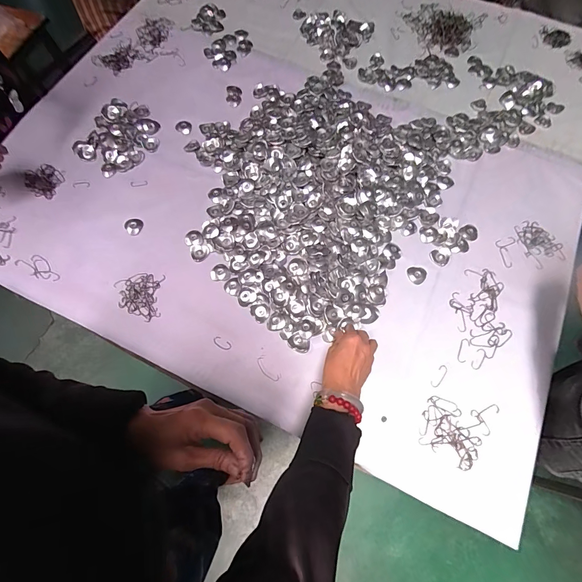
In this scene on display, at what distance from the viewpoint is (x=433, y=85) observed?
0.83m

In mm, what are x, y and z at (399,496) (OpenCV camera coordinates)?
(376, 714, 1158)

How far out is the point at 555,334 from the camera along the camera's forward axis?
601 mm

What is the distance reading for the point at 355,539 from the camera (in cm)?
113.2

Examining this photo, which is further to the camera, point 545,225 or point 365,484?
point 365,484

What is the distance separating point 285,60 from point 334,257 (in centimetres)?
56.1

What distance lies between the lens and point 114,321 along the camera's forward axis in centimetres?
60.1

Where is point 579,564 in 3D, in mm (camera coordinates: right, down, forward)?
(959, 911, 1111)

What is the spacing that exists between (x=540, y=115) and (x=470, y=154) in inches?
8.77

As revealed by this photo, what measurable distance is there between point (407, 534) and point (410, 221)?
3.556 feet

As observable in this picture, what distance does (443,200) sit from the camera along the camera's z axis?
0.69m

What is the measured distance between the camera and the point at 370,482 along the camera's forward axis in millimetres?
1168

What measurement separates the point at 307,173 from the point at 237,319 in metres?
0.33

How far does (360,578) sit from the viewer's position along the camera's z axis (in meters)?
1.10

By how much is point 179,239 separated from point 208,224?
64 mm

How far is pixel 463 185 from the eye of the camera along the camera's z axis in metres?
0.72

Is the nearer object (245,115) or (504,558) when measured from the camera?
(245,115)

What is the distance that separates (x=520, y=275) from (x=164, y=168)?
756 millimetres

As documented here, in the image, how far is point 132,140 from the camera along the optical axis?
0.72 m

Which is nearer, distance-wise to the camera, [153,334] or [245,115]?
[153,334]

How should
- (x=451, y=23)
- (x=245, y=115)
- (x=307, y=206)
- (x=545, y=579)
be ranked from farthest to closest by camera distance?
(x=545, y=579), (x=451, y=23), (x=245, y=115), (x=307, y=206)

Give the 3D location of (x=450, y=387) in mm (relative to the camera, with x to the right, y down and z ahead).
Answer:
(272, 164, 568)

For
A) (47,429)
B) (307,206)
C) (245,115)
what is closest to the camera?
(47,429)
